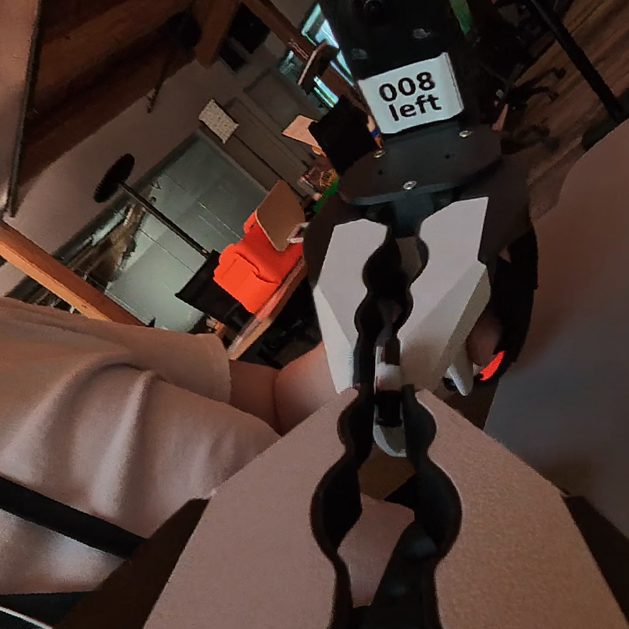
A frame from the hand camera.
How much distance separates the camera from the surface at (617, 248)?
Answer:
32.0 centimeters.
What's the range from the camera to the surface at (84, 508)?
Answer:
30.2 centimeters.
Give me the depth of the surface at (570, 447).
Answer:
22.6 centimeters.
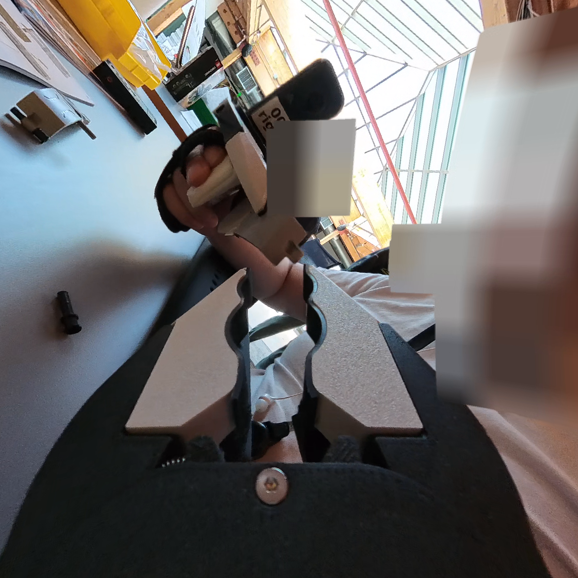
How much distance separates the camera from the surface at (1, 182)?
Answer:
15.0 centimeters.
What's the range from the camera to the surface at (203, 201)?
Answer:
18.9 centimeters.
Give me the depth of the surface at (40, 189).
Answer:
17.5 centimeters.
